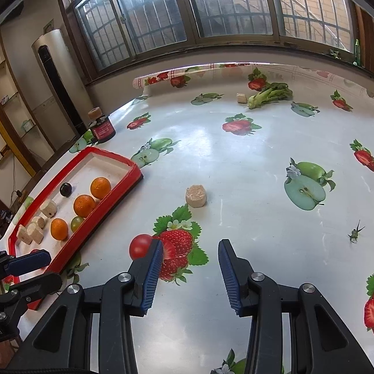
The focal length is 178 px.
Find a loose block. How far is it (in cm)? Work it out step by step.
Location: (196, 196)
Edge pixels: (196, 184), (196, 207)
Span in pixels = 207 - 184 = 23 px
True span ≈ 2.7 cm
Distance = focal length × true span / span in pixels = 178 × 2.7 / 23 = 20.9 cm
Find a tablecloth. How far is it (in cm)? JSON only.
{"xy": [242, 161], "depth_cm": 24.8}
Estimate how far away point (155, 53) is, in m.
1.167
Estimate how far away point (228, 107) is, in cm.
37.6
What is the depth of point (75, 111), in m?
1.441
